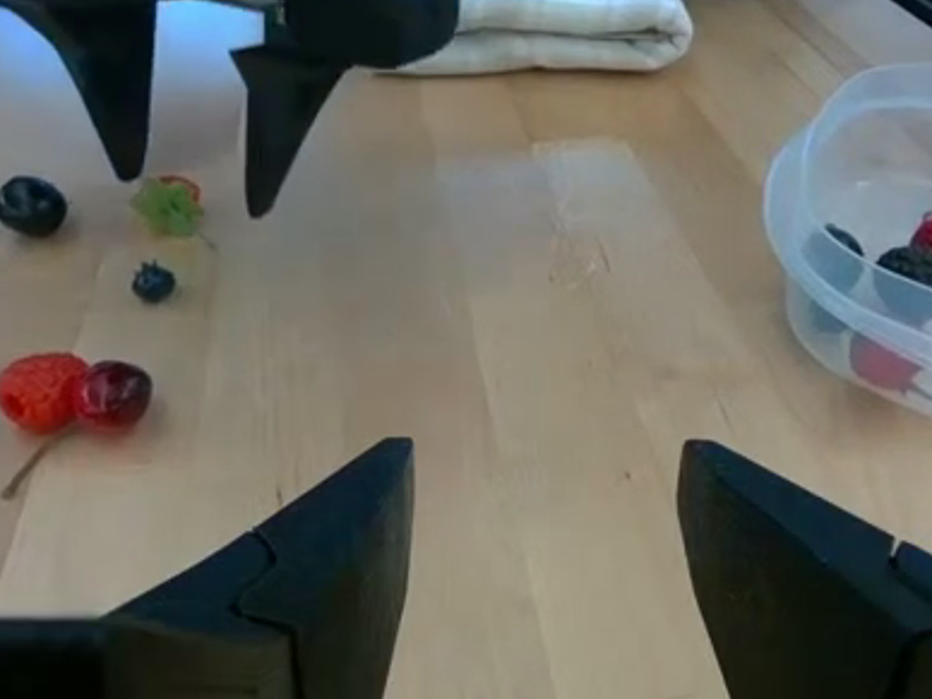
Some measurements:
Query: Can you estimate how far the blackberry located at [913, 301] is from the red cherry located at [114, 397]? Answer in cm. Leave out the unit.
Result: 23.3
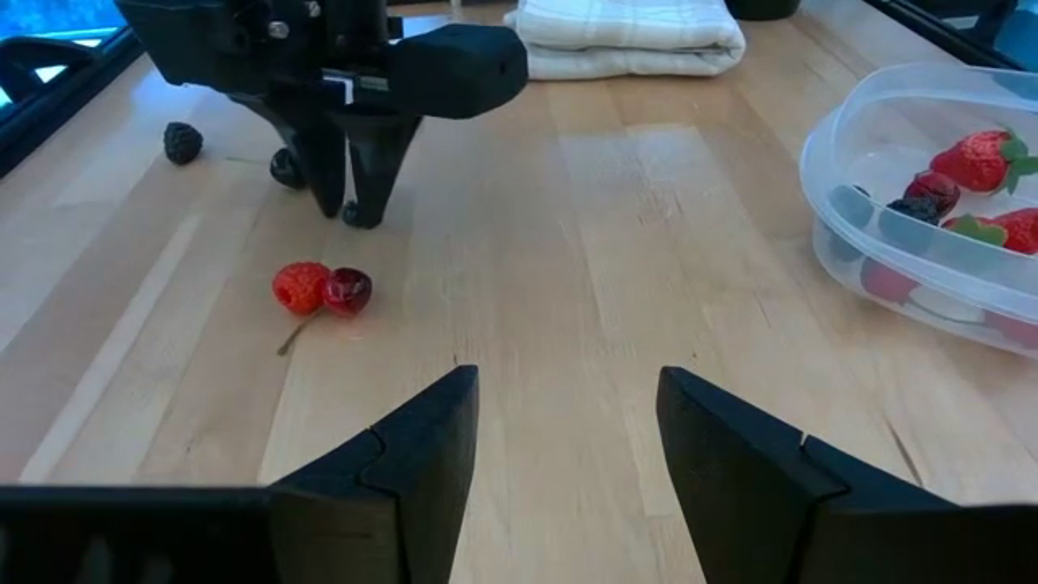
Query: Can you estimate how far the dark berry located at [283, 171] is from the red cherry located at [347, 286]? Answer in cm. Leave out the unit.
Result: 12.2
